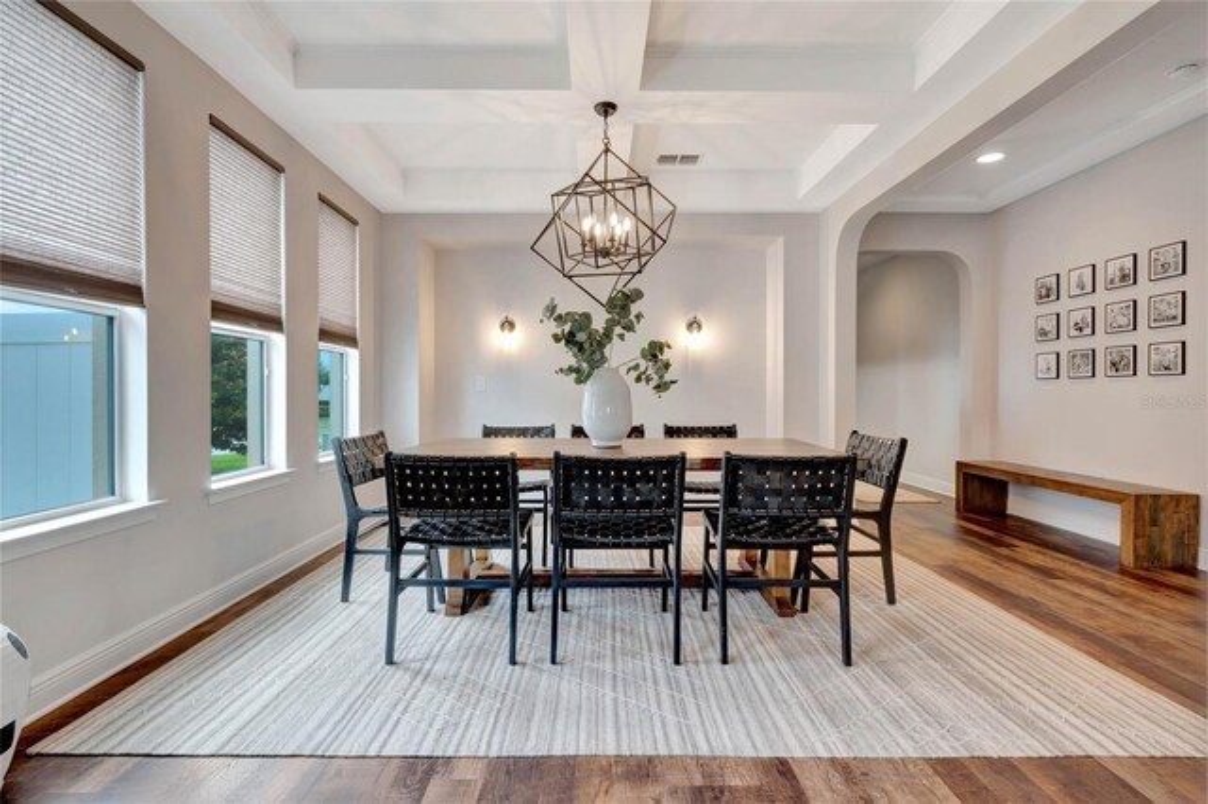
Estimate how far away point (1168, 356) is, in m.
3.506
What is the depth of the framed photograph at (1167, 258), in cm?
349.0
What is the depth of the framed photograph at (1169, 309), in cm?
350.8
